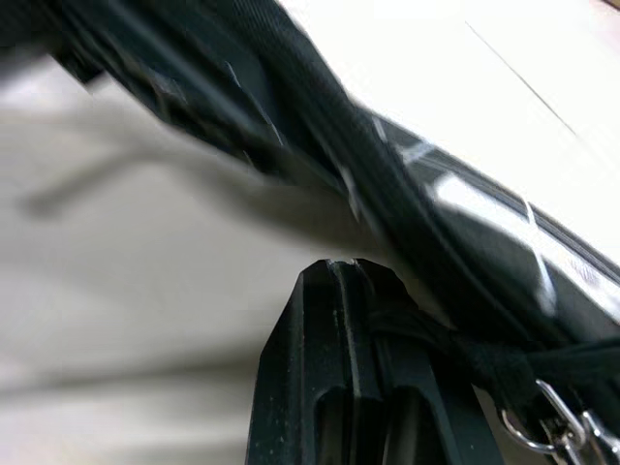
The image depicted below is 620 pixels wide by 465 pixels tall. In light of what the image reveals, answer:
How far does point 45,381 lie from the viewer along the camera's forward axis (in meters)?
0.100

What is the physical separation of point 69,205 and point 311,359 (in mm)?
113

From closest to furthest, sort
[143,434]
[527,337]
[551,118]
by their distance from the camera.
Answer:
[527,337], [143,434], [551,118]

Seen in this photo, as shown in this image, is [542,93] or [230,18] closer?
[230,18]

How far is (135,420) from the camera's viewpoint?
0.315 feet

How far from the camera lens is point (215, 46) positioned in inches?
2.95

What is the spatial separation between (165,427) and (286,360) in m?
0.054

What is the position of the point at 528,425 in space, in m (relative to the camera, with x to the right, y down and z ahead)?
(0.037, 0.032, 0.062)

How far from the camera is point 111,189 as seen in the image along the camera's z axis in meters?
0.136

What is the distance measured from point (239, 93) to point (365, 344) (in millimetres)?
54

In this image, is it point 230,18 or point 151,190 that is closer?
point 230,18

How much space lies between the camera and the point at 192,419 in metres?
0.096

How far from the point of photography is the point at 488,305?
0.222 ft

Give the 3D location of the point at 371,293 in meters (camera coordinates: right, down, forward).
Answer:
(0.013, 0.012, 0.075)

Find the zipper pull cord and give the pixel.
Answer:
(456, 356)

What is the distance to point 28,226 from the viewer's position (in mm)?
125

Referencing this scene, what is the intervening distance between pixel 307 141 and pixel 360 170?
0.013 m

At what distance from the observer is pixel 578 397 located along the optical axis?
0.199 feet
